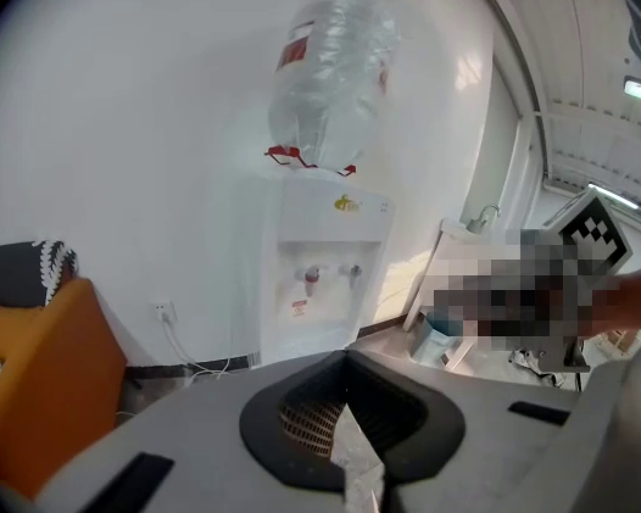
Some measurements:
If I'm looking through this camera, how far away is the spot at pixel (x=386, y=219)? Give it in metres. 0.389 m
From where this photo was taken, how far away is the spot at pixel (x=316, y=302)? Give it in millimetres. 433 mm
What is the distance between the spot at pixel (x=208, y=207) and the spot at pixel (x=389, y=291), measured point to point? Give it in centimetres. 95.2 cm
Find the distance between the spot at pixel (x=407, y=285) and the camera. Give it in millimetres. 1074 mm
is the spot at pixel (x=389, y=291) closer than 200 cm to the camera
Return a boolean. true
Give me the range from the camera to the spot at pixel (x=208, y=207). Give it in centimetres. 48.1 cm
